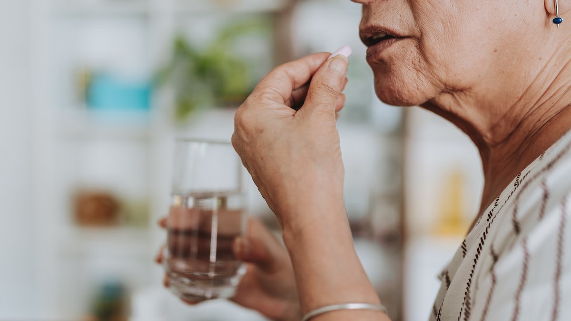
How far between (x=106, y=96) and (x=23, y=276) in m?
1.20

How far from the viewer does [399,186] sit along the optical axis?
2.31m

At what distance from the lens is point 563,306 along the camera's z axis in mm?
436

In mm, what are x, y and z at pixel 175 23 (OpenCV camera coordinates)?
(-541, -675, 2574)

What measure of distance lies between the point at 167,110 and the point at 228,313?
107cm

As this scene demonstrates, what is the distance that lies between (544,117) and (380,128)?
1.64 metres

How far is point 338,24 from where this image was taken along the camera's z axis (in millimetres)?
2494

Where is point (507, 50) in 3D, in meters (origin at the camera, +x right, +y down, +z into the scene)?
(0.30, -0.15, 0.71)

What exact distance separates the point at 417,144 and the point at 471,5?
151cm

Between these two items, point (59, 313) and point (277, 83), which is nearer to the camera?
point (277, 83)

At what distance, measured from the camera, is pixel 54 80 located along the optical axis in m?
2.73

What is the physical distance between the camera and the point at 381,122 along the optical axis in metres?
2.37

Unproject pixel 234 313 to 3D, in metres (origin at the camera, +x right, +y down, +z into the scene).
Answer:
(-0.26, 0.78, 2.67)

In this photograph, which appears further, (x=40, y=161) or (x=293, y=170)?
(x=40, y=161)

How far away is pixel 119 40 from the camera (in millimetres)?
2857

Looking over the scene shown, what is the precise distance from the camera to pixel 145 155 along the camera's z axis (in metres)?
2.82

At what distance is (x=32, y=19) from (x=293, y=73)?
2.37 meters

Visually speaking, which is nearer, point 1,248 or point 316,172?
point 316,172

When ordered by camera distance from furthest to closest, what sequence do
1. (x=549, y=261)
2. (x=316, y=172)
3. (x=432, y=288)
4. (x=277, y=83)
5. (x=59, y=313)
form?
(x=59, y=313) → (x=432, y=288) → (x=277, y=83) → (x=316, y=172) → (x=549, y=261)

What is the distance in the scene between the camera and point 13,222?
2951 mm

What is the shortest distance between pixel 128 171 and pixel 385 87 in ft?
7.45

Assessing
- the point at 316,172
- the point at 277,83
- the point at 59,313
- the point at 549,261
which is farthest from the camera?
the point at 59,313

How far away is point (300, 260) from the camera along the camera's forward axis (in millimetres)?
559
